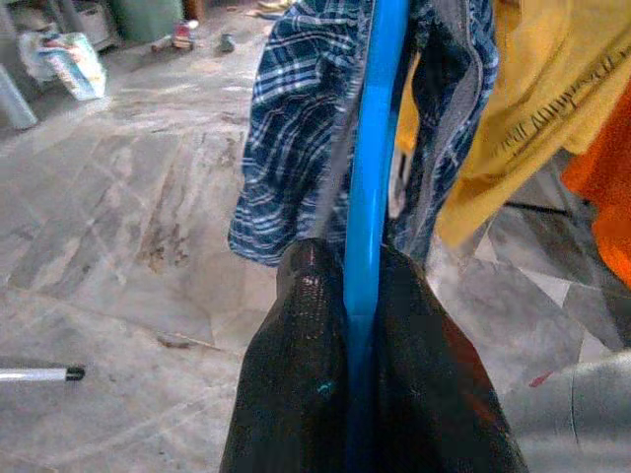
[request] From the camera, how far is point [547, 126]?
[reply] 58.5cm
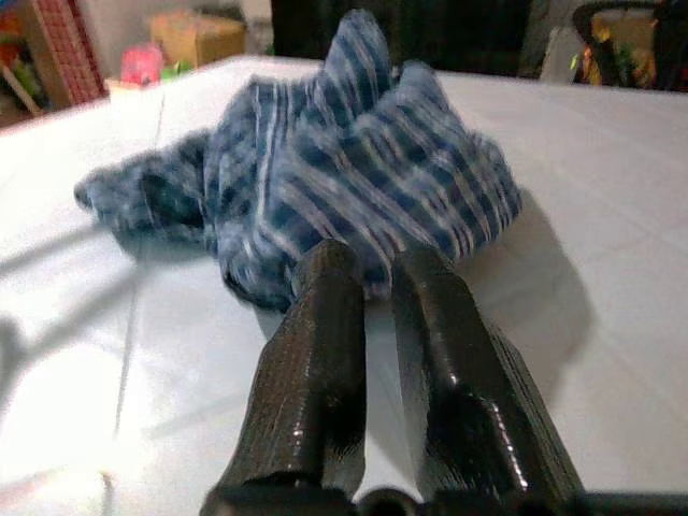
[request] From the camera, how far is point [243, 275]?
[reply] 16.0cm
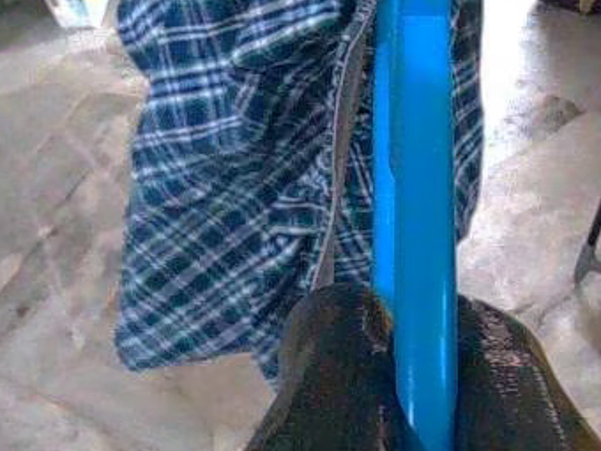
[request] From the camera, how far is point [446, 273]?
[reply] 7.4cm
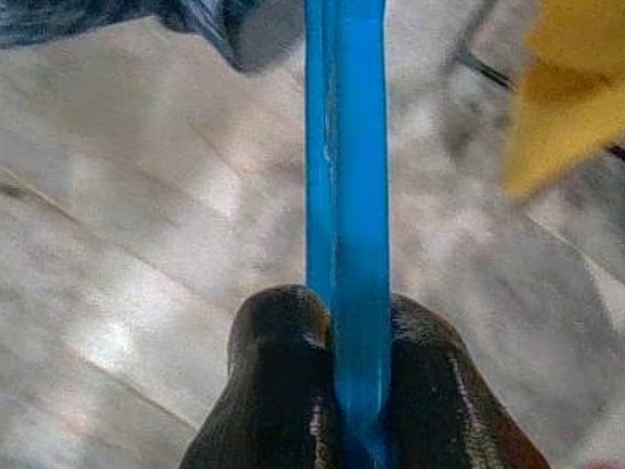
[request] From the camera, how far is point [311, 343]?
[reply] 7.3cm
